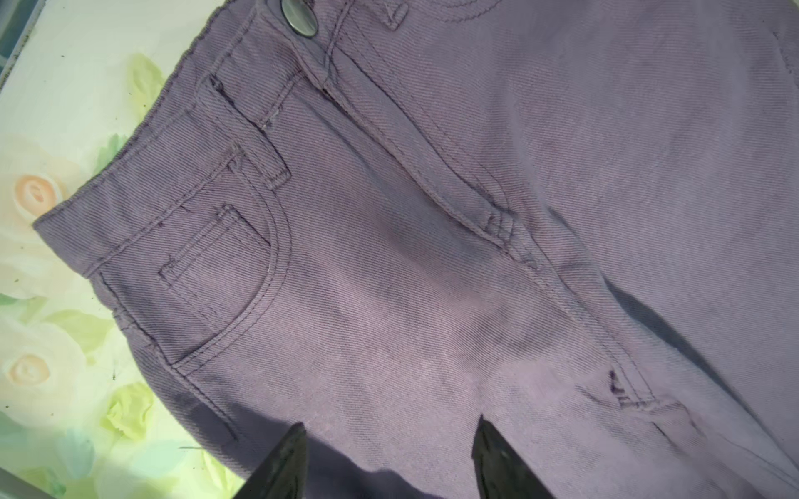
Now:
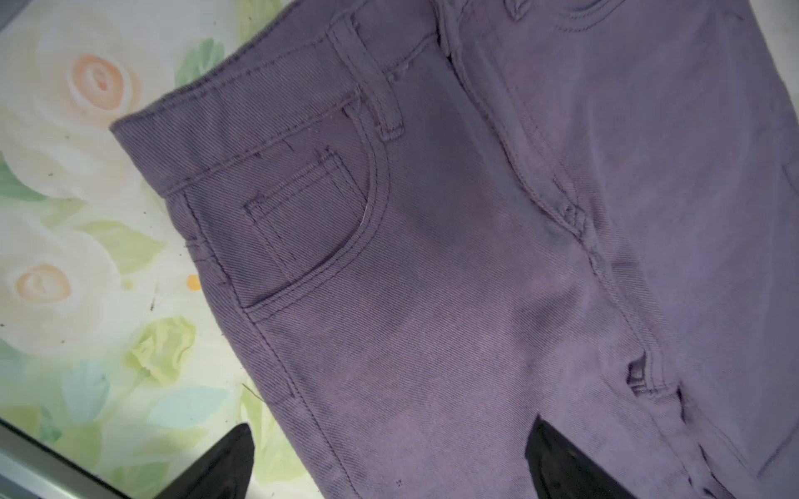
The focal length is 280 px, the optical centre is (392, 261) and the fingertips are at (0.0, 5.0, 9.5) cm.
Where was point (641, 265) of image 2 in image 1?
[599, 263]
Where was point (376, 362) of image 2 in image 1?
[311, 399]
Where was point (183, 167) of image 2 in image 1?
[94, 250]
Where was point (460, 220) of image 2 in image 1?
[371, 250]
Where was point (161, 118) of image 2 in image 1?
[69, 211]
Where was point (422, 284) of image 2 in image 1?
[345, 319]
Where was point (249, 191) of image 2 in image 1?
[161, 258]
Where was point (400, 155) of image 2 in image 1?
[293, 198]
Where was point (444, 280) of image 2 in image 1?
[368, 311]
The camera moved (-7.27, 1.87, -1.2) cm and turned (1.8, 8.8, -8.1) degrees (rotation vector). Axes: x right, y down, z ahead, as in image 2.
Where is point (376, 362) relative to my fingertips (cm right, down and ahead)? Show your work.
Match in image 1: (311, 399)
Lens distortion: small
With the camera's turn undone = (311, 399) rotated by (-1.8, -8.8, 8.1) degrees = (239, 403)
Parallax in x = 239 - 376 = -137 px
Pixels from centre = 239 - 392 = -153 px
Depth = (focal length * move right - pixels from centre * move ahead) / parallax = (280 * (-7.27) - (-153) * (-1.2)) / (-137) = (-2035.6 - 183.6) / (-137) = -2219.2 / (-137) = 16.2 cm
Right of the camera ≈ -0.9 cm
Down from the camera ≈ 5.5 cm
From the fingertips = (right, down, depth) - fingertips = (-0.9, 5.5, 16.2) - (0.0, 5.0, 9.5) = (-0.9, 0.5, 6.7) cm
Between the fingers? no
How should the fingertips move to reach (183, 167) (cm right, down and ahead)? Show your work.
Match in image 1: (94, 250)
Lens distortion: small
With the camera's turn undone = (94, 250) rotated by (-1.8, -8.8, 8.1) degrees = (-10, 203)
Parallax in x = -10 - 183 = -193 px
Pixels from centre = -10 - 392 = -402 px
Depth = (focal length * move right - pixels from centre * move ahead) / parallax = (280 * (-7.27) - (-402) * (-1.2)) / (-193) = (-2035.6 - 482.4) / (-193) = -2518 / (-193) = 13.0 cm
Right of the camera ≈ -9.7 cm
Down from the camera ≈ -4.2 cm
From the fingertips = (right, down, depth) - fingertips = (-9.7, -4.2, 13.0) - (0.0, 5.0, 9.5) = (-9.7, -9.2, 3.5) cm
Between the fingers? no
